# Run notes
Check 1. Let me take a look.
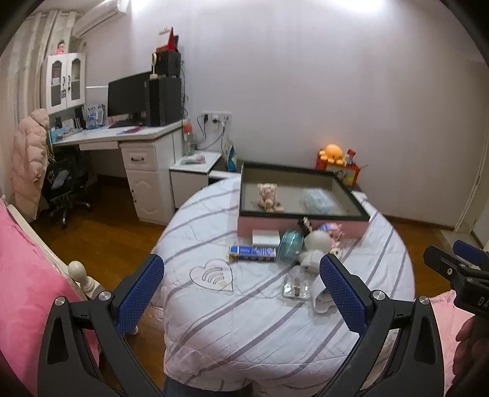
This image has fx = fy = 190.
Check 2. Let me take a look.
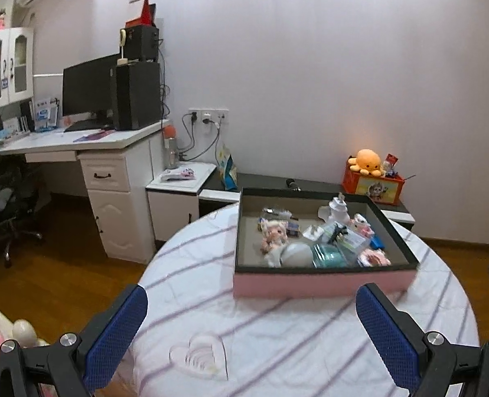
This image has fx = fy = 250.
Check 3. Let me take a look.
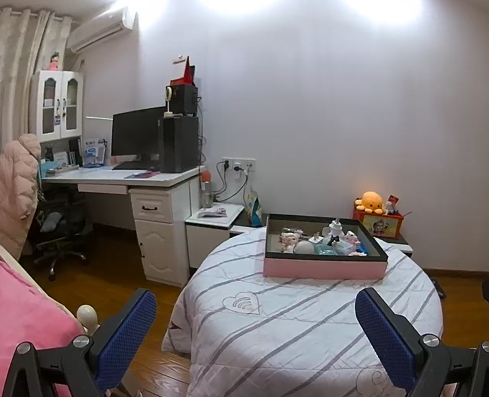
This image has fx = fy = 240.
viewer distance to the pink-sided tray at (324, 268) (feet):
1.5
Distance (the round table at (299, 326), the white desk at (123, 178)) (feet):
4.6
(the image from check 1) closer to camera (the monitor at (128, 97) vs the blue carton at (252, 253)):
blue carton
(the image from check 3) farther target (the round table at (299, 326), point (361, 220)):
point (361, 220)
